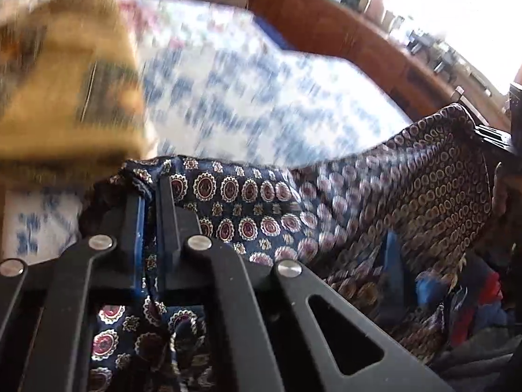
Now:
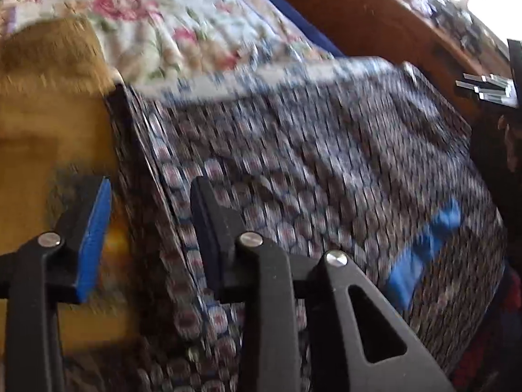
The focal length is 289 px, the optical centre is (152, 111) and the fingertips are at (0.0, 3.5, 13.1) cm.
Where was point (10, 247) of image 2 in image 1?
[54, 95]
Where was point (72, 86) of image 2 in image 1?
[104, 21]
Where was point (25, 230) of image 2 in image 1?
[67, 87]
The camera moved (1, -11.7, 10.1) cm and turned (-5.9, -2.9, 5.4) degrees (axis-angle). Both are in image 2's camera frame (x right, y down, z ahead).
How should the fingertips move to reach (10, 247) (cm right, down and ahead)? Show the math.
Match in image 1: (54, 95)
Lens distortion: too large to triangulate
Depth ≈ 14.3 cm
Right of the camera ≈ -8.5 cm
Down from the camera ≈ 8.1 cm
Offset = (right, down, depth) − fingertips = (-8.5, 8.1, 14.3) − (0.0, 3.5, 13.1) = (-8.5, 4.6, 1.2) cm
Between the fingers? no
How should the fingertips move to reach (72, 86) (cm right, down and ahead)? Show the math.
Match in image 1: (104, 21)
Lens distortion: small
Corrected for the turn = (104, 21) rotated by (5.9, 2.9, -5.4) degrees = (107, -7)
Shift in y = -7 − 86 = -93 px
Pixels from centre = -7 − 111 = -118 px
Depth = (focal length × move down − pixels from centre × move ahead) ÷ shift = (289 × (-11.7) − (-118) × 10.1) ÷ (-93) = (-3381.3 − (-1191.8)) ÷ (-93) = -2189.5 ÷ (-93) = 23.5 cm
Right of the camera ≈ -6.7 cm
Down from the camera ≈ -2.1 cm
Offset = (right, down, depth) − fingertips = (-6.7, -2.1, 23.5) − (0.0, 3.5, 13.1) = (-6.7, -5.6, 10.4) cm
Between the fingers? no
